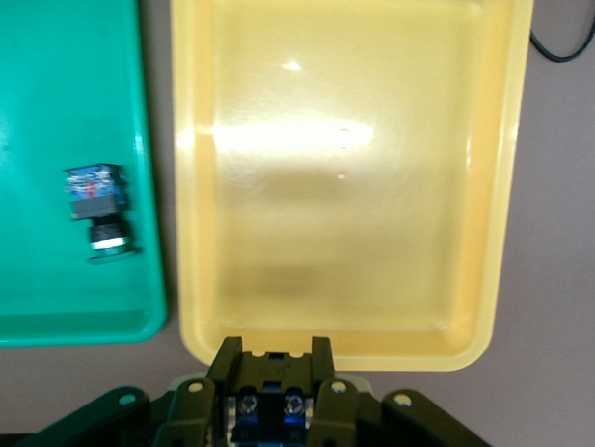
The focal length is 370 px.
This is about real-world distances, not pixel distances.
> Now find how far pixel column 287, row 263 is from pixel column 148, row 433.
Around 0.230 metres.
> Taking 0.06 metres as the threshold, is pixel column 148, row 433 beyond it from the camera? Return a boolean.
True
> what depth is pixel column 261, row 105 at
Around 0.308 metres.
